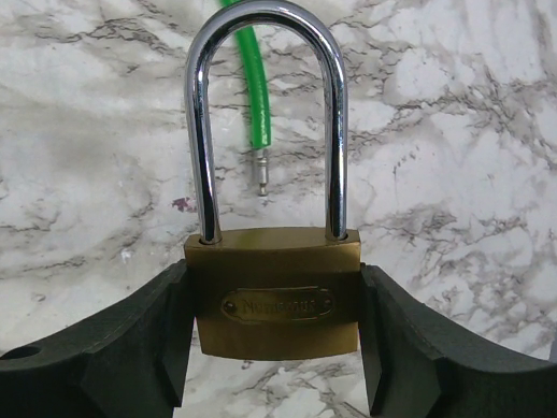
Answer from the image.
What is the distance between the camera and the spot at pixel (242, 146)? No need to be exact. 29 centimetres
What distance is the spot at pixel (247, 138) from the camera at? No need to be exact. 29 centimetres
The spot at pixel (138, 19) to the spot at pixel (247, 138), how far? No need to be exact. 10 centimetres
